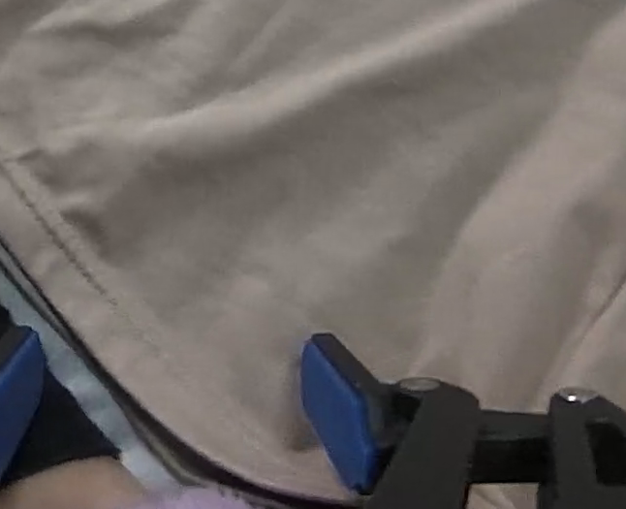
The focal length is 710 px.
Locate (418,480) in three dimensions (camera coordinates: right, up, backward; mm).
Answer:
(12, -24, -76)

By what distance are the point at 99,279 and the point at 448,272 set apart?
0.090 meters

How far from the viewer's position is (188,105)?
0.190 m

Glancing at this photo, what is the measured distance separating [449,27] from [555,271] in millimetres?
73

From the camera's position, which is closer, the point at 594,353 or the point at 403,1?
the point at 594,353

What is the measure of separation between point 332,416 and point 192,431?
0.071 meters

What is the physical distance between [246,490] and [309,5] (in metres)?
0.129

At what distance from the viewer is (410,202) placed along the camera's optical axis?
0.625 ft

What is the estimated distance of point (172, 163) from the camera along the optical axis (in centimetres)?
18.8

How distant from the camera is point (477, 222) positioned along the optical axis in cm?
19.1

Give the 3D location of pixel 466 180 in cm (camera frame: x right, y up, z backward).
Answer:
(4.2, 1.9, -19.3)

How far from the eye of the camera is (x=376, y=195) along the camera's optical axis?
0.190 metres

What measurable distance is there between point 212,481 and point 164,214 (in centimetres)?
6.9

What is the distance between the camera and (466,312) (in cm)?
18.4

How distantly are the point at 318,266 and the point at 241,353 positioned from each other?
0.029 meters

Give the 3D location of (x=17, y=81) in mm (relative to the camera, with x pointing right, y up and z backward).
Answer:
(-82, 48, -189)

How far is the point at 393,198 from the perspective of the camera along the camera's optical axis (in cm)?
19.0

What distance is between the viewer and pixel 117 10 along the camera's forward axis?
7.62 inches

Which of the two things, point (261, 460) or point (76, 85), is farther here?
point (76, 85)

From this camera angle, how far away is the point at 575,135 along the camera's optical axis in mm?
196
